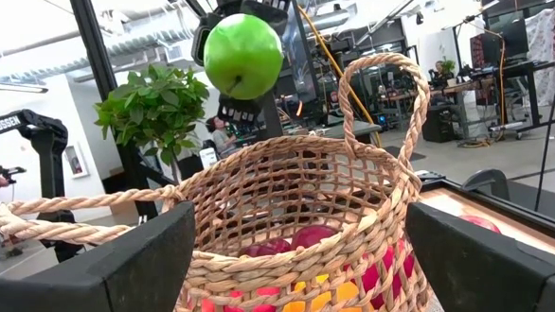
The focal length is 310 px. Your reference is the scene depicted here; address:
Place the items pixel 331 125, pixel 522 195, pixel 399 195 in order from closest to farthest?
1. pixel 399 195
2. pixel 331 125
3. pixel 522 195

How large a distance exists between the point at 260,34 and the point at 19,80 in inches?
239.33

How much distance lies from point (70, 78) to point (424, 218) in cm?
620.7

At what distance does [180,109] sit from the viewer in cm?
60.1

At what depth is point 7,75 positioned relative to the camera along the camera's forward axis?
464.7 centimetres

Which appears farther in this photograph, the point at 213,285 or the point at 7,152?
the point at 7,152

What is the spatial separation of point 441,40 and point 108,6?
5.106m

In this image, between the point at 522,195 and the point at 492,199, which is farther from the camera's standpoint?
the point at 522,195

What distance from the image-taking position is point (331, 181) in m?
0.458

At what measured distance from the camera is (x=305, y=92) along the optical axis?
1221mm

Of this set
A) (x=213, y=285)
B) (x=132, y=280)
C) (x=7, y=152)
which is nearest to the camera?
(x=132, y=280)

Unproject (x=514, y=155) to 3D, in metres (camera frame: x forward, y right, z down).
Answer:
(3.259, 2.564, -0.005)

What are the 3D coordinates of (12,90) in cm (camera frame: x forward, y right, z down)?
(469.7, -408.5, -101.6)

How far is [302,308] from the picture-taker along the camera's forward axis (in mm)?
204

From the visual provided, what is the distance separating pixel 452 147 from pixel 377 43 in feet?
7.980

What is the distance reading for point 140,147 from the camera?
704 mm

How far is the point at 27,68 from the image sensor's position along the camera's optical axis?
471.2 cm

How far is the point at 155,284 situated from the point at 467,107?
4923 millimetres

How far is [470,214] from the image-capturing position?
56.8 centimetres

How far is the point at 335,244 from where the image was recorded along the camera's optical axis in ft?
0.666

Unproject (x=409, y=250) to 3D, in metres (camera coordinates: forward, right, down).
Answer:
(0.256, 0.112, 0.080)

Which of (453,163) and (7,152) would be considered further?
(7,152)

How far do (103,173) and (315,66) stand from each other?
527.8 cm
